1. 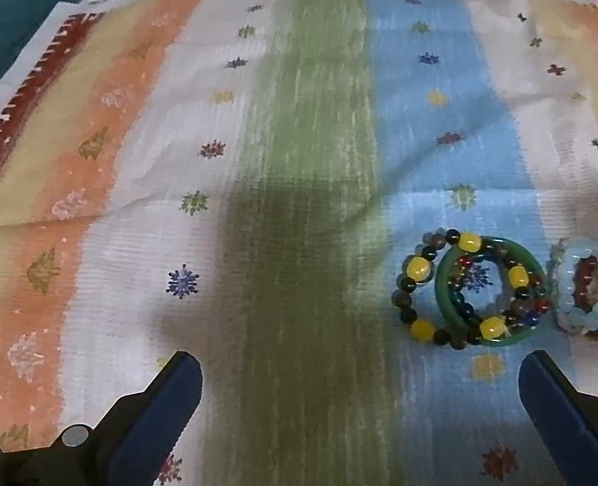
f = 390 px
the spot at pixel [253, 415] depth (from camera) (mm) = 198
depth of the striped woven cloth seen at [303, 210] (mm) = 263
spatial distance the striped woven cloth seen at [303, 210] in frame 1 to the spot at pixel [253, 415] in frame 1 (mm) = 136
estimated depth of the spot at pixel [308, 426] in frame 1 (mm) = 192
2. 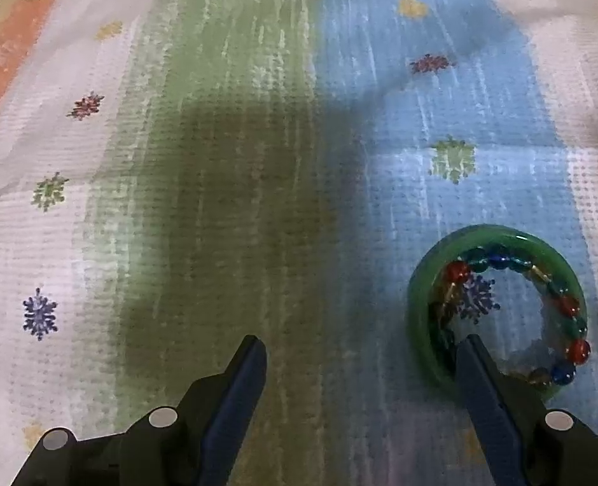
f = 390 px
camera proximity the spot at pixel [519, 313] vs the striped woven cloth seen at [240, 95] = spot at pixel [519, 313]
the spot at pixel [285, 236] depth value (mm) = 152
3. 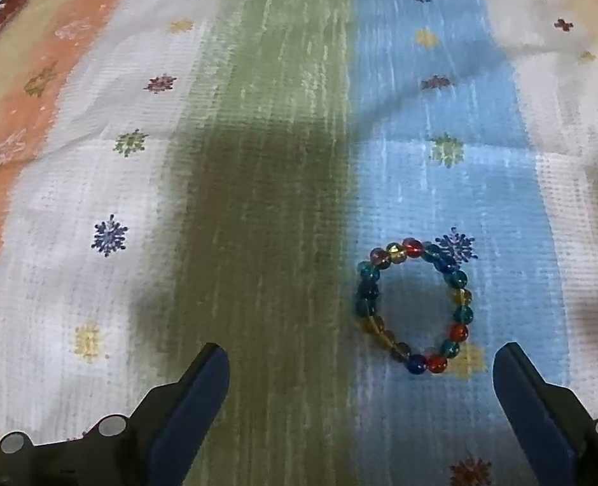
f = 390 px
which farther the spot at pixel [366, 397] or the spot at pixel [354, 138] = spot at pixel [354, 138]
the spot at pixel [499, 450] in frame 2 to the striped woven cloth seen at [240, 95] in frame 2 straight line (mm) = 174
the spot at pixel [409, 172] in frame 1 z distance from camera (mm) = 269
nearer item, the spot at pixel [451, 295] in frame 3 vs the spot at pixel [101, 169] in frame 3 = spot at pixel [451, 295] in frame 3
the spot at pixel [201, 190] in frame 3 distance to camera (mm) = 207
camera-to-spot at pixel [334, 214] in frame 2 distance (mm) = 152
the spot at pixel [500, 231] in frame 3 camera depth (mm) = 190
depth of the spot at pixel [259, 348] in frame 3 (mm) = 174
